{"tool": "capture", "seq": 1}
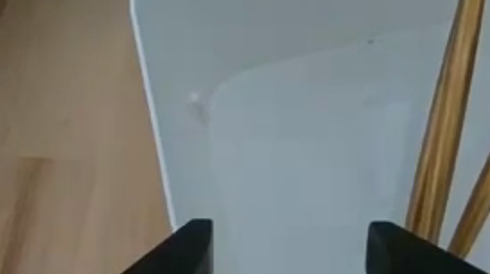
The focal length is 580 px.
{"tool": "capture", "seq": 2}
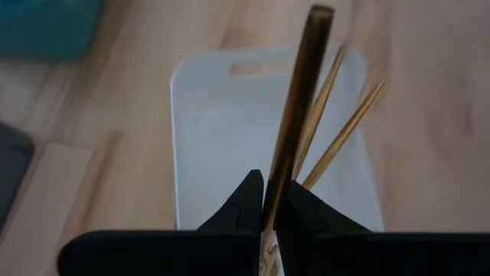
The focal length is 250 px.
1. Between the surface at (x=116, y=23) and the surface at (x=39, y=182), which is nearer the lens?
the surface at (x=39, y=182)
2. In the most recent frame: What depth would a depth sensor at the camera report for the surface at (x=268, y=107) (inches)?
10in
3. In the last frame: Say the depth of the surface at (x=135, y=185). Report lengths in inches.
9in
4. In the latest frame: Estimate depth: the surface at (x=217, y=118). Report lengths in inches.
10in
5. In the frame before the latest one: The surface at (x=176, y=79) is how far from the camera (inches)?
8in
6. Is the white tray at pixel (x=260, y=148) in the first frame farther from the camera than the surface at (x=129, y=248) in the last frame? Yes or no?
yes
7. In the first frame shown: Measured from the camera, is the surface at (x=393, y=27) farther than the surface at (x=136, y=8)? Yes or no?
yes
